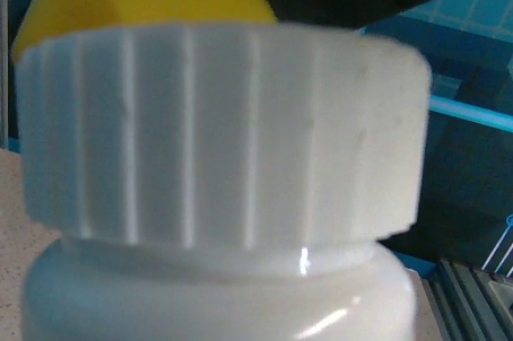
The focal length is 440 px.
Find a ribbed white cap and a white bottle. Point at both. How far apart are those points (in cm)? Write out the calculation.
Ribbed white cap: at (203, 136), depth: about 4.6 cm
White bottle: at (219, 311), depth: about 4.8 cm
Offset in the image plane: about 1.9 cm
Depth offset = 4.8 - 4.6 = 0.2 cm
Total distance = sqrt(offset in the image plane^2 + depth offset^2) = sqrt(1.9^2 + 0.2^2) = 1.9 cm
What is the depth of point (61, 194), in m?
0.054
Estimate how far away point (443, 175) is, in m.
0.591
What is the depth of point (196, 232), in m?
0.049
